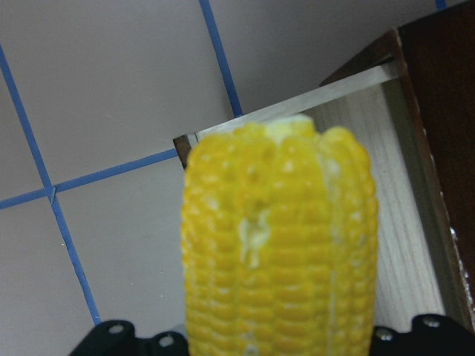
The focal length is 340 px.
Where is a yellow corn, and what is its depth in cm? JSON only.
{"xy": [279, 211], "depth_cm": 8.8}
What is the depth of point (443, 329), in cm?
10.4
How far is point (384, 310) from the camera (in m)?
0.285
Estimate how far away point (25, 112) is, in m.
0.398
